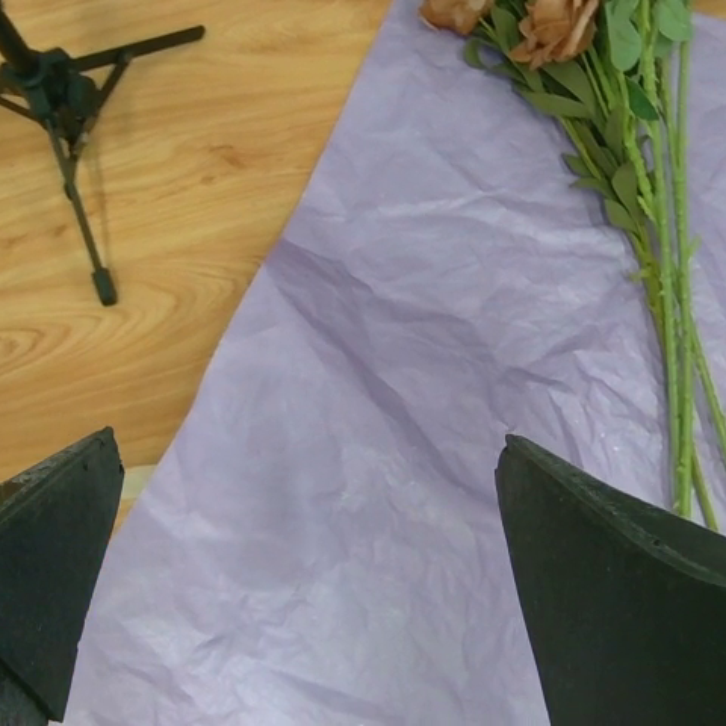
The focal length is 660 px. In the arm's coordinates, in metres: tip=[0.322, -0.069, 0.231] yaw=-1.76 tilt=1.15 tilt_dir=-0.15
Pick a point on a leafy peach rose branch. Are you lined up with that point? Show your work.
Leafy peach rose branch: pixel (589, 74)
Where the gripper would land, going straight down: (338, 495)
Gap right in the image ≈ 0.141 m
Gap up in the image ≈ 0.233 m
Image right, in the arm's axes = (cos(yaw), sin(yaw)) = (cos(-1.76), sin(-1.76)) = (-0.188, -0.982)
Image up, in the arm's axes = (-sin(yaw), cos(yaw)) = (0.982, -0.188)
Move = gap right * image right + gap up * image up = 0.141 * (-0.188, -0.982) + 0.233 * (0.982, -0.188) = (0.202, -0.182) m
Goal = tip + move = (0.322, -0.069) + (0.202, -0.182) = (0.524, -0.251) m
Distance to move = sqrt(0.202^2 + (-0.182)^2) = 0.272 m
Lined up (within 0.02 m)? 0.272 >= 0.02, so no
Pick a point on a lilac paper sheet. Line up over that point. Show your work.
Lilac paper sheet: pixel (304, 601)
Where the gripper would land, going straight down: (338, 495)
Gap right in the image ≈ -0.015 m
Gap up in the image ≈ -0.048 m
Image right, in the arm's axes = (cos(yaw), sin(yaw)) = (cos(-1.76), sin(-1.76)) = (-0.188, -0.982)
Image up, in the arm's axes = (-sin(yaw), cos(yaw)) = (0.982, -0.188)
Move = gap right * image right + gap up * image up = -0.015 * (-0.188, -0.982) + (-0.048) * (0.982, -0.188) = (-0.044, 0.024) m
Goal = tip + move = (0.322, -0.069) + (-0.044, 0.024) = (0.278, -0.045) m
Distance to move = sqrt((-0.044)^2 + 0.024^2) = 0.050 m
Lined up before the move (within 0.02 m)? 0.050 >= 0.02, so no
